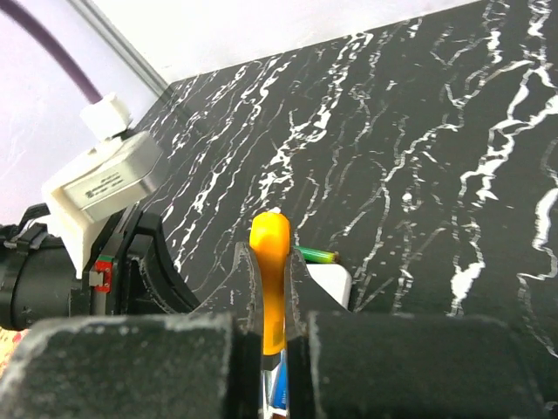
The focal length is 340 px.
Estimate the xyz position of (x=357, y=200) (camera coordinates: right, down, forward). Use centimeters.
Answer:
(6.7, -1.2, 30.8)

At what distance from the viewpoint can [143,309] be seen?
0.206 m

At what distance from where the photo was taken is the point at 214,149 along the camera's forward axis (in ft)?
1.665

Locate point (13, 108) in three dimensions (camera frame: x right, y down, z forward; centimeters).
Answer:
(-50.2, -19.5, 63.1)

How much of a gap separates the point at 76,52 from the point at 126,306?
0.711 meters

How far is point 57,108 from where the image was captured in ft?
2.230

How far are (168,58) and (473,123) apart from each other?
66.5 centimetres

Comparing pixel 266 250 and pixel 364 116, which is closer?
pixel 266 250

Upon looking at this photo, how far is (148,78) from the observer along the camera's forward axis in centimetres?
79.7

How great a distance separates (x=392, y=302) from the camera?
9.38 inches

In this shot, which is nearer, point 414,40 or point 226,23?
point 414,40

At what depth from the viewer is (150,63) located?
786 mm

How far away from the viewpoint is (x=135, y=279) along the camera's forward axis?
0.195 m

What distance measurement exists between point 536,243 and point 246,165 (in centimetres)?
31.4

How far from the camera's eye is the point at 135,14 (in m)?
0.667

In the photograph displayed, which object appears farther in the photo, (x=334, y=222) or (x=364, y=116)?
(x=364, y=116)

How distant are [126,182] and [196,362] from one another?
144 mm

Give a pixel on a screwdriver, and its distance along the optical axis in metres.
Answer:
(269, 253), 0.129 metres
